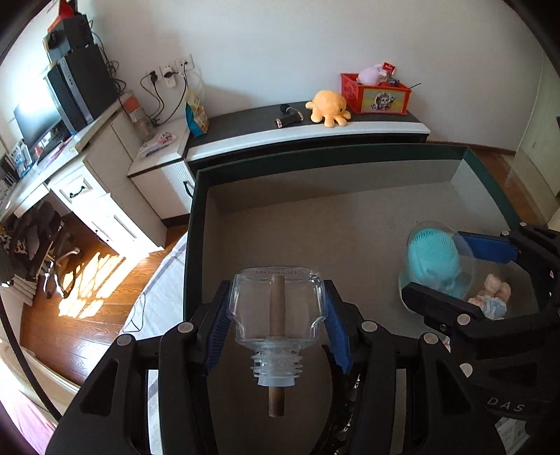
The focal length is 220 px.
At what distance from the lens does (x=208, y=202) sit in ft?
0.531

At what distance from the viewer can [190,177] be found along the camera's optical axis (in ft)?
2.863

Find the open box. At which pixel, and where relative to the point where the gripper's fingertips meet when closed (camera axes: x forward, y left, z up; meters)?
[350, 228], offset (0.045, -0.064, 0.037)

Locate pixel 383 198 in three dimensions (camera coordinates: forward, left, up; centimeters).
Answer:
(18.9, -10.6, 3.1)

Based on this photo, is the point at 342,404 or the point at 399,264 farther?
the point at 399,264

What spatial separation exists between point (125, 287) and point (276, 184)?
1189 mm

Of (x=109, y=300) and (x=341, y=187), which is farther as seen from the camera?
(x=109, y=300)

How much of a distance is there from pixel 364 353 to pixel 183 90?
1188mm

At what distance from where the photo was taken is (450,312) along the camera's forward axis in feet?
0.240

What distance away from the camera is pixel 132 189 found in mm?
833

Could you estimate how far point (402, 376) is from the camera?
0.340 ft

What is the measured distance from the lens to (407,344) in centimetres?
6.5

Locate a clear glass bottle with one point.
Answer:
[277, 310]

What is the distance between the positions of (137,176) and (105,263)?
694 mm

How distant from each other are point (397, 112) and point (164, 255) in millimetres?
1459

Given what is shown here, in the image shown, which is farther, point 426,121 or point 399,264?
point 426,121

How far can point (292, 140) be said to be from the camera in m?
0.797

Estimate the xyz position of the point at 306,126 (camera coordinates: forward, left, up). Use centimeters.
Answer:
(83.1, -13.3, 44.0)

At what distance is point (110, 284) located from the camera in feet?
3.178
